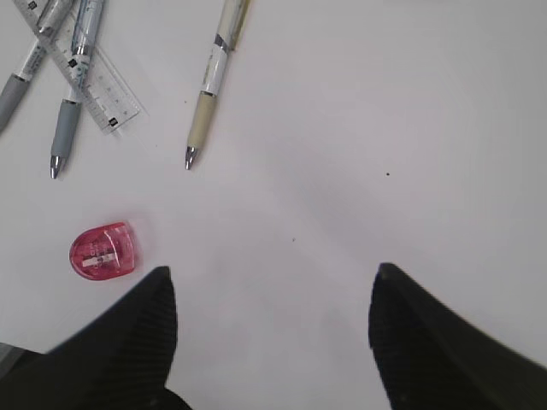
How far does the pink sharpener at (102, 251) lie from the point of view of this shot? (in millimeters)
288
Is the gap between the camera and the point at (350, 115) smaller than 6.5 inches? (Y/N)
N
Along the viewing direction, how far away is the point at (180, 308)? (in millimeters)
301
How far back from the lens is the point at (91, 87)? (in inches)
11.8
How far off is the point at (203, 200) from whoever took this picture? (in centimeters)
29.9
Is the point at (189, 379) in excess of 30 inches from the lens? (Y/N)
N
